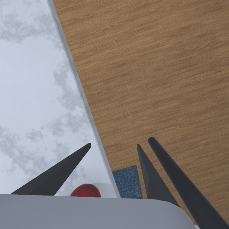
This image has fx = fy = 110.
Is it the case that the spot at x=97, y=86 lies farther from the camera than the spot at x=64, y=40? Return a boolean.
true

quick check: the spot at x=122, y=47 or the spot at x=205, y=214 closer to cam?
Pretty sure it's the spot at x=205, y=214.

Please report the distance between the lens and the spot at x=103, y=142. No need to be exact.
Approximately 47 inches.

Depth of the spot at x=88, y=57 from the viewer? No need to be exact.
Maybe 43 inches.

